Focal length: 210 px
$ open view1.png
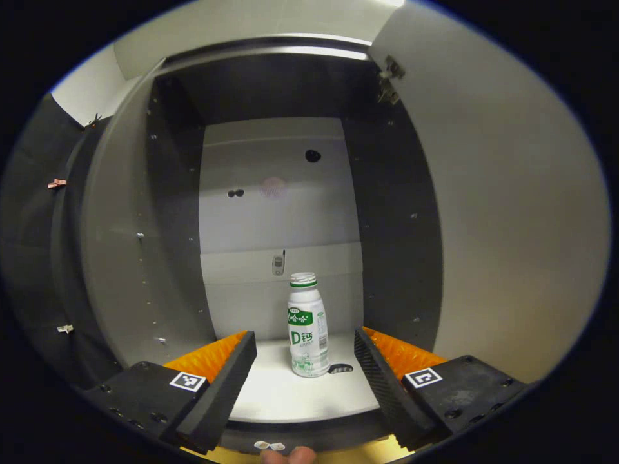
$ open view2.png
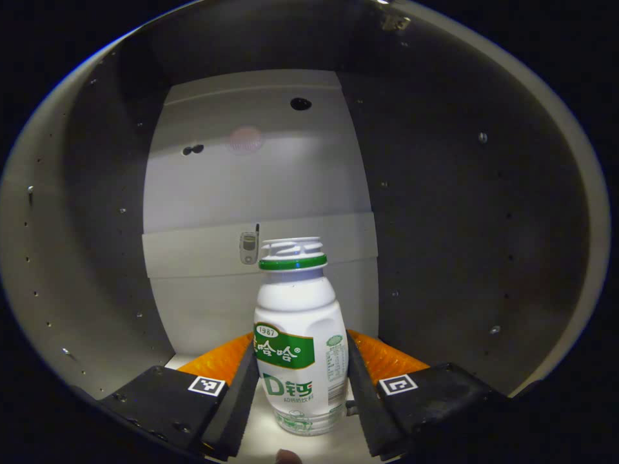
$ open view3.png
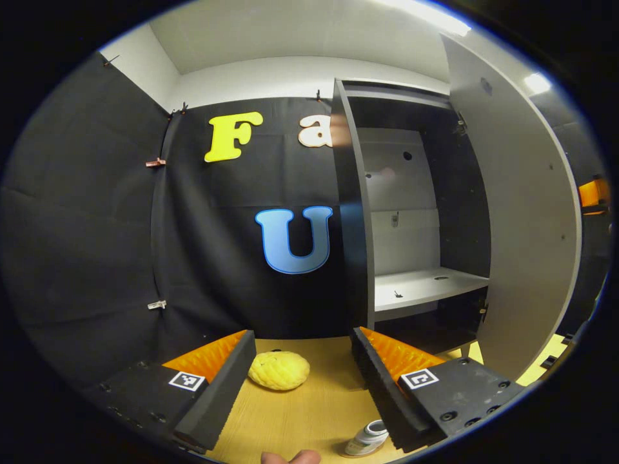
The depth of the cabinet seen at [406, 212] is 68 cm.
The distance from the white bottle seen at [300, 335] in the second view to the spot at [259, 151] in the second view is 29 cm.
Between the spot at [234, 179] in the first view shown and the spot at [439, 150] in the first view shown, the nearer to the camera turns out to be the spot at [439, 150] in the first view shown.
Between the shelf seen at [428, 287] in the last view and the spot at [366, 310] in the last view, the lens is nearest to the spot at [366, 310] in the last view.
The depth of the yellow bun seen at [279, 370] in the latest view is 45 cm.
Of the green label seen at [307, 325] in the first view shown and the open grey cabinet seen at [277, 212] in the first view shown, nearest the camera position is the green label.
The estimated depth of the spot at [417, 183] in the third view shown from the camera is 70 cm.
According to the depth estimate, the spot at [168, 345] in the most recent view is 65 cm from the camera.
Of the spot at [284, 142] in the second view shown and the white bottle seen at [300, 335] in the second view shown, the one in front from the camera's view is the white bottle seen at [300, 335] in the second view shown.
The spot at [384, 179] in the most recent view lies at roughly 70 cm from the camera.
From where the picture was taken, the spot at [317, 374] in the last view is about 52 cm away.
